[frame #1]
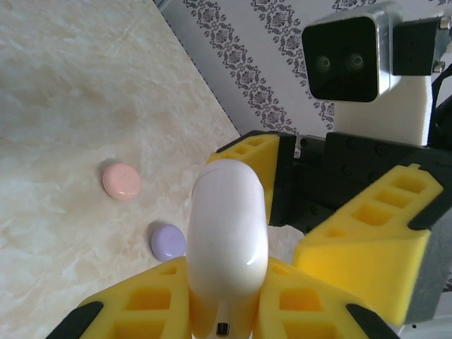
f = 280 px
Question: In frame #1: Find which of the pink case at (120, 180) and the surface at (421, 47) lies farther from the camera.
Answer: the pink case at (120, 180)

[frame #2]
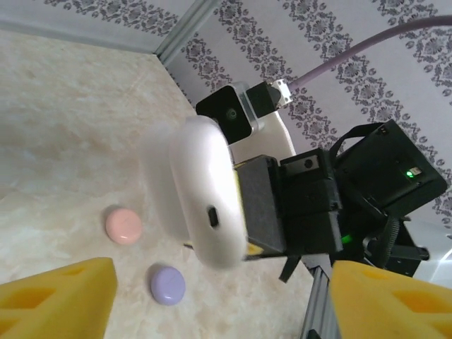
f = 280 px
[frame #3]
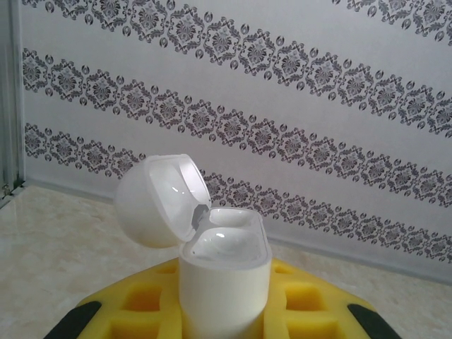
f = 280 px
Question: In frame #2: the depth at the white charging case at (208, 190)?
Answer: about 10 centimetres

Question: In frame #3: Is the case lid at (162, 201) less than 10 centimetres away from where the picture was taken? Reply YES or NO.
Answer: YES

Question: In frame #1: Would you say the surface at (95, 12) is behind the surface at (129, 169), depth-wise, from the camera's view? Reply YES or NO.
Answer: YES

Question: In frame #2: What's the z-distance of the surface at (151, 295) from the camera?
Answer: about 35 centimetres

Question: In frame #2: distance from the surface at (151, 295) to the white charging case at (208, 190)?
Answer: about 31 centimetres

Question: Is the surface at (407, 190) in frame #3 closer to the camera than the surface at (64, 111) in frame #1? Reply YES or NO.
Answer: NO

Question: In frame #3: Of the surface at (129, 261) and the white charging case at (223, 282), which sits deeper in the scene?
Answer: the surface at (129, 261)

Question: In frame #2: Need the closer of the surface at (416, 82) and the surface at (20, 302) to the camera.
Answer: the surface at (20, 302)

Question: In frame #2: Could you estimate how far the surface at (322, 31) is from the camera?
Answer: about 61 centimetres

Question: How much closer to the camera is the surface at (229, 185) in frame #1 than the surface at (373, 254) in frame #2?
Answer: 17 centimetres

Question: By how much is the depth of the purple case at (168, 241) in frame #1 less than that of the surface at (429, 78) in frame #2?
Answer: 20 centimetres

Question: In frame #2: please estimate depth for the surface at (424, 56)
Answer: about 54 centimetres

